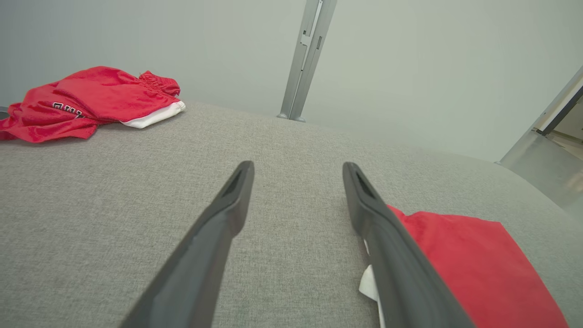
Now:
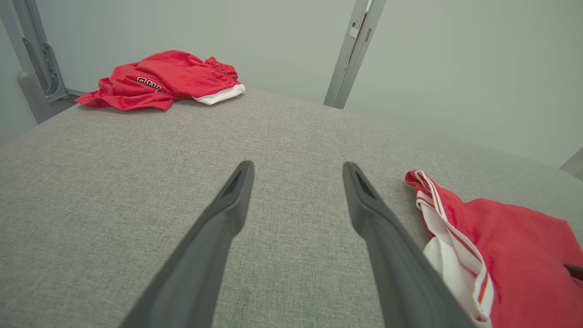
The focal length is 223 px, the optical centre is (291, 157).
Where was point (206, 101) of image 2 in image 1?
[136, 125]
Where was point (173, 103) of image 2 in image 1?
[97, 129]
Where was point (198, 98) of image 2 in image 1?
[127, 122]
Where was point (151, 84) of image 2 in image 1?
[69, 109]
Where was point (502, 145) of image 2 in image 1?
[448, 143]
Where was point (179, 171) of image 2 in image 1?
[96, 216]
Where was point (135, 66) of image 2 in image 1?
[54, 87]
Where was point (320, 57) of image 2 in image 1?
[273, 65]
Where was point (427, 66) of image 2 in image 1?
[377, 72]
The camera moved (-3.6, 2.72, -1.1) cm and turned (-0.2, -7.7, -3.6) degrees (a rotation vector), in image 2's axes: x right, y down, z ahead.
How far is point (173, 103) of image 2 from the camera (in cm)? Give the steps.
Same point in image 1: (97, 129)
Lens distortion: too large to triangulate
Depth by eye ≈ 32.7 cm
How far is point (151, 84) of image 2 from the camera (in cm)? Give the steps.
Same point in image 1: (69, 109)
Lens distortion: too large to triangulate
Depth by eye ≈ 31.1 cm
